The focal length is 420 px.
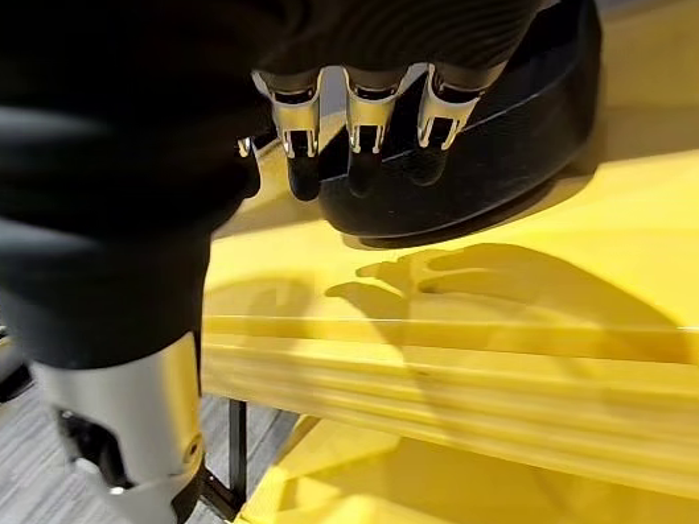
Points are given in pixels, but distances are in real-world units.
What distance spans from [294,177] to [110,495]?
125 mm

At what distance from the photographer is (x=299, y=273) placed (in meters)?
0.252

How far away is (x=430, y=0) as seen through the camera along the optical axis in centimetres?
7.0

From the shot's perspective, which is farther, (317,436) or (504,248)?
(317,436)

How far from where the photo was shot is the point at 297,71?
0.089 meters

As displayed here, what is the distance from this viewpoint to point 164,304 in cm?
6.3

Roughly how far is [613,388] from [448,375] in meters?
0.051

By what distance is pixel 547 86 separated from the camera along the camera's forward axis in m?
0.190

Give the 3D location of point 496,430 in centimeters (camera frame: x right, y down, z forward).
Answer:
(5.3, 6.1, 15.3)

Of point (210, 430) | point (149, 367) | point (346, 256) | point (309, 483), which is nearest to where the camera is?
point (149, 367)

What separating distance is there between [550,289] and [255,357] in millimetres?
147

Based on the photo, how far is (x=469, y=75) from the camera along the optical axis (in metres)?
0.103

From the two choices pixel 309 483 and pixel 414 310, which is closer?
pixel 414 310

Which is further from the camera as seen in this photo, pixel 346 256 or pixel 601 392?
pixel 346 256

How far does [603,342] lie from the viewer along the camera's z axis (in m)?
0.135

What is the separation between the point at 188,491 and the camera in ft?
0.281

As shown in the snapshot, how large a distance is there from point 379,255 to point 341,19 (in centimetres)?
16.6

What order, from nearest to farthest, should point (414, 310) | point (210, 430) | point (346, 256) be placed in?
point (414, 310) < point (346, 256) < point (210, 430)

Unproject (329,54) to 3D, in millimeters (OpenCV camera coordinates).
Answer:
(-4, -40, 81)

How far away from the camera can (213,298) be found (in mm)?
277

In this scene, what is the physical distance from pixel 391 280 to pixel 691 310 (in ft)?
0.374

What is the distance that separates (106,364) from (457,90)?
0.108 meters

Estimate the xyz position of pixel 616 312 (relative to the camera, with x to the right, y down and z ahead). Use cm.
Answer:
(8.7, 1.6, 13.9)
